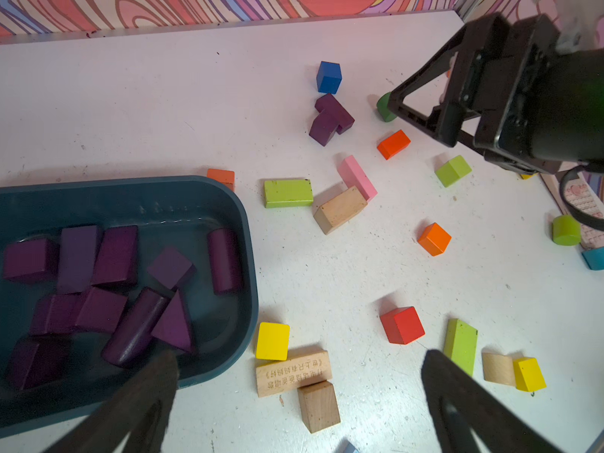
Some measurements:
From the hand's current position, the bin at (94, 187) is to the left.
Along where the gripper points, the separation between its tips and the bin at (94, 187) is 144 millimetres.
